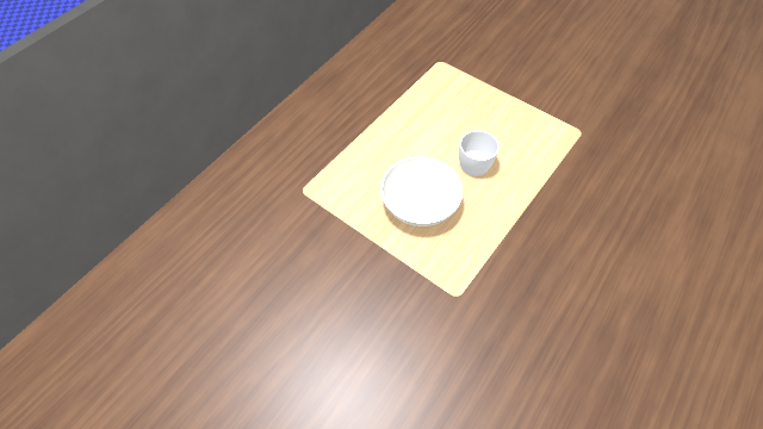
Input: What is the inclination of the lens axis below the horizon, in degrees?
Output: 57
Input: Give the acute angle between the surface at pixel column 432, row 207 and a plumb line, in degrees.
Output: 88
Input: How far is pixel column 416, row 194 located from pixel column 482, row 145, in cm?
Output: 12.2
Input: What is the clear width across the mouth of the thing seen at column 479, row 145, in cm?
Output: 4.9
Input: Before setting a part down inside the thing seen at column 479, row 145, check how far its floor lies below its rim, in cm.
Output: 3.5
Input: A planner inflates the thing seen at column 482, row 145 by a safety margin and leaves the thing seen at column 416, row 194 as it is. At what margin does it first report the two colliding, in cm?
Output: 2.4
